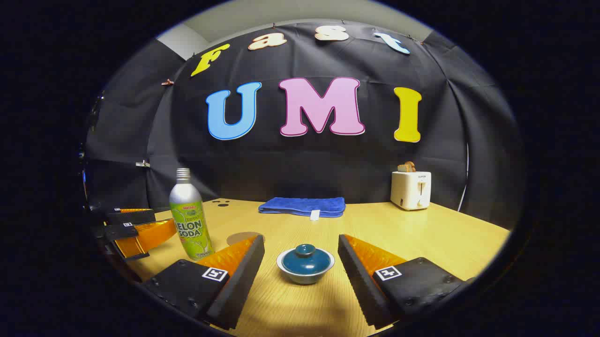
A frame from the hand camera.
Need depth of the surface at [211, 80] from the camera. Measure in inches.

approx. 25.7 inches

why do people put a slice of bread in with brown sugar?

the bread gives the sugar a bit of moisture so it stays soft and doesn't clump.

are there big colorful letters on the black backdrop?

yes, there are

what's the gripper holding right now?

nothing, it's empty

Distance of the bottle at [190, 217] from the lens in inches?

approx. 7.5 inches

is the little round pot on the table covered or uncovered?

it's covered, with its lid sitting on top.

